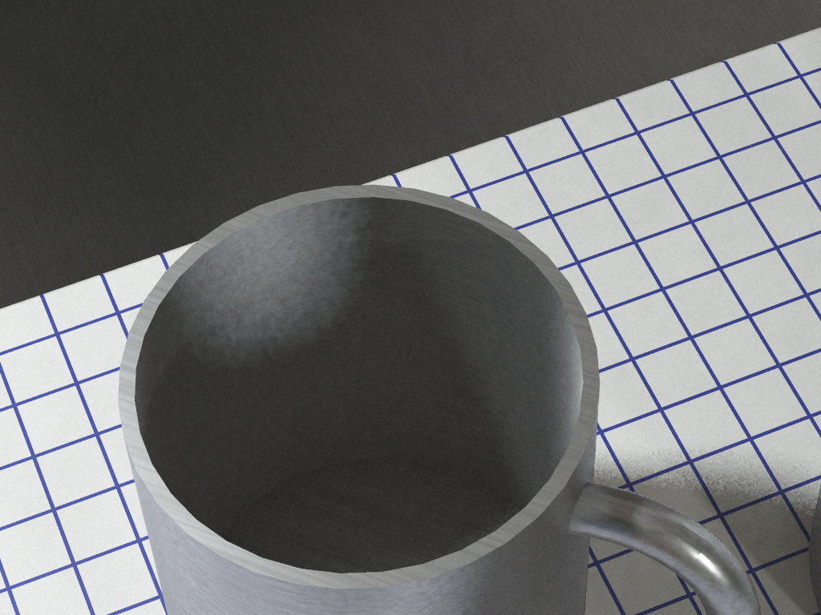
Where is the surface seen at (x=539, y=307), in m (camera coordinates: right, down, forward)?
(0.025, 0.000, 0.446)

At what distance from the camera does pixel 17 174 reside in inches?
58.78

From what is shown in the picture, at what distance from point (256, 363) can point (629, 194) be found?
130 mm

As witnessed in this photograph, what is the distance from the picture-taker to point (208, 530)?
40.7cm

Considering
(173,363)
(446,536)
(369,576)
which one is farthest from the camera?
(446,536)

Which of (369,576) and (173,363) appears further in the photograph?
(173,363)

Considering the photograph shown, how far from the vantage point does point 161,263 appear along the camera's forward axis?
56.3 cm

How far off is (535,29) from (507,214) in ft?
3.269

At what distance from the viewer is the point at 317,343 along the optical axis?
0.485 metres

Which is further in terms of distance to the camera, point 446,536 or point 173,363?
point 446,536

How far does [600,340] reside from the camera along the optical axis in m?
0.547

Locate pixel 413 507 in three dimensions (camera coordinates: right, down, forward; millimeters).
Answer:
(1, 44, 518)

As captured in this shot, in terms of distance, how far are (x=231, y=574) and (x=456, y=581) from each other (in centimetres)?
3.9

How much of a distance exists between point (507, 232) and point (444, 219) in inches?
0.53

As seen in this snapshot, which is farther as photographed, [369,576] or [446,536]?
[446,536]

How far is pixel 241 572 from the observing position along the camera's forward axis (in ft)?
1.327

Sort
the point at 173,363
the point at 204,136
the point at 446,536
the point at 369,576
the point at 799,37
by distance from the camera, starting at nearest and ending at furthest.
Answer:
1. the point at 369,576
2. the point at 173,363
3. the point at 446,536
4. the point at 799,37
5. the point at 204,136

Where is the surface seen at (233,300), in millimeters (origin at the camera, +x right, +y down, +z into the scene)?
(-34, -1, 459)

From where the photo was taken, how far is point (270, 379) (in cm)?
48.8

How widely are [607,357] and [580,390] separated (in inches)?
4.53

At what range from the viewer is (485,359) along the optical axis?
0.480m

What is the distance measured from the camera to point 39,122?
4.978 feet

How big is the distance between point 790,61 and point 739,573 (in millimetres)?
204
